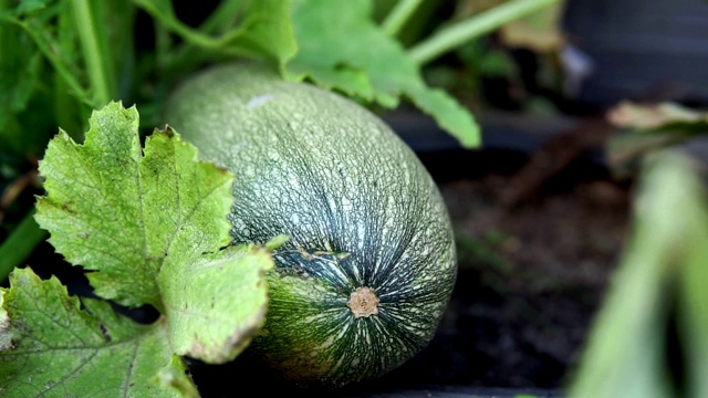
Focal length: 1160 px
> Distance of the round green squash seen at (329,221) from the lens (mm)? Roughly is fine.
About 615 millimeters.
